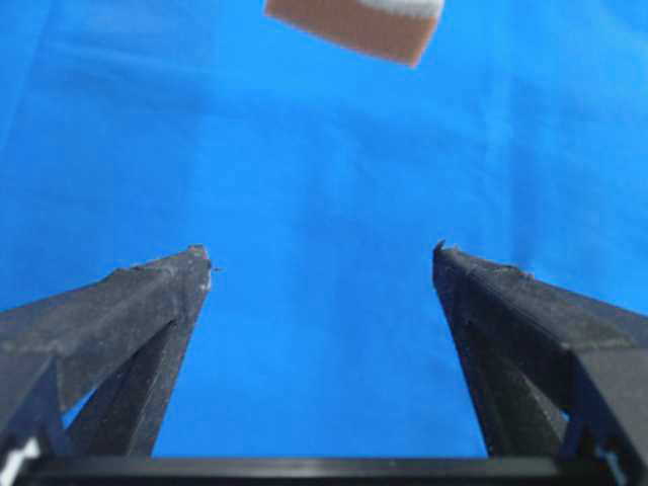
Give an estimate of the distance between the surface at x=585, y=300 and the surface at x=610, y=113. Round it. 31 cm
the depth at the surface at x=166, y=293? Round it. 14 cm
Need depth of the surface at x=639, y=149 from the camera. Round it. 38 cm
